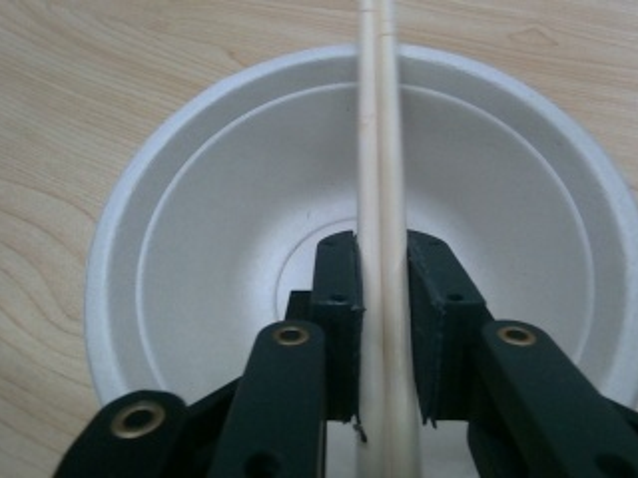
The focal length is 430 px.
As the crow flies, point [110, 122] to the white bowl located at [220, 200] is 3.6 inches.
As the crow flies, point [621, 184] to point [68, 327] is 6.8 inches.
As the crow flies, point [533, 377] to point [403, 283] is 1.5 inches.
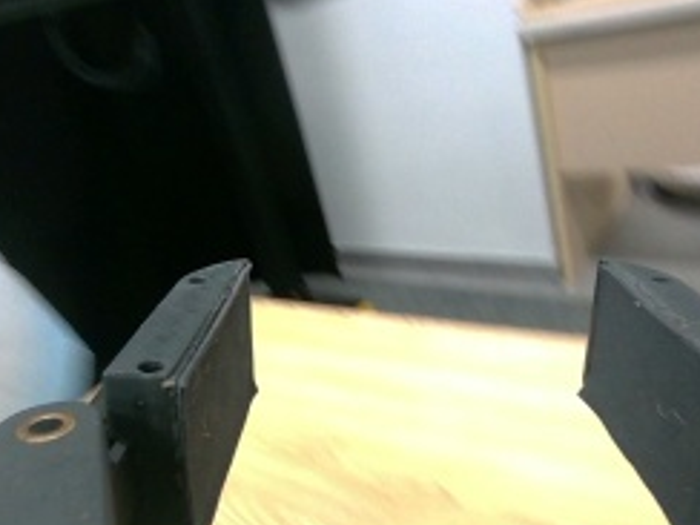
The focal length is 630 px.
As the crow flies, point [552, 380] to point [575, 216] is 51.7 inches.
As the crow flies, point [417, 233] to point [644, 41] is 33.0 inches.
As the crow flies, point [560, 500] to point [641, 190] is 75.0 inches.
